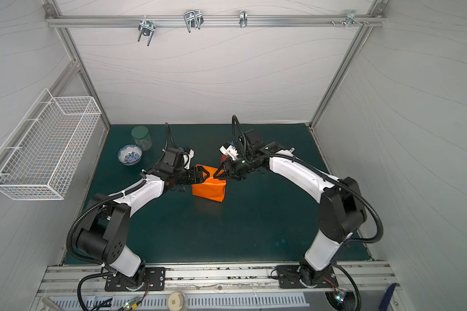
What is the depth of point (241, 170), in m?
0.755
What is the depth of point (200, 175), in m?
0.807
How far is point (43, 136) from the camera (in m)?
0.727
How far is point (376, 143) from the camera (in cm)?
83.3
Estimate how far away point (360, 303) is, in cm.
69.9
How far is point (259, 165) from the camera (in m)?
0.658
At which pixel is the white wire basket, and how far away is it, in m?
(33, 161), 0.682 m
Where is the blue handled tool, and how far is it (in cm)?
(382, 307), 70.3 cm
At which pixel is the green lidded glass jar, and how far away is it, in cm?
(140, 134), 105.6 cm
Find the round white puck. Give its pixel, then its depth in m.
(176, 300), 0.620 m
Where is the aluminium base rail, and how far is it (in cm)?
(54, 278), 76.4 cm
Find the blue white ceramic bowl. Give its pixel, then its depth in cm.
(129, 154), 109.5 cm
